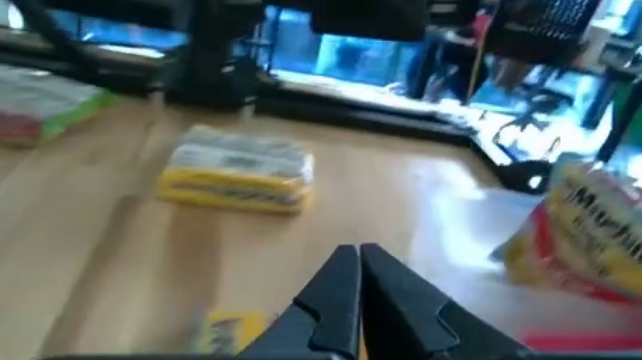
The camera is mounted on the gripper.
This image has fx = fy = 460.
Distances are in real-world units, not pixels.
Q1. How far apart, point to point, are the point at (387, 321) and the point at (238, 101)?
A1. Around 0.508m.

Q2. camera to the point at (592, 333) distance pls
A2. 0.251m from the camera.

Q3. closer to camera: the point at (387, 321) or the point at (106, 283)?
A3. Should be the point at (387, 321).

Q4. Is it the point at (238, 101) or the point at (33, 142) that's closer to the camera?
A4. The point at (33, 142), I think.

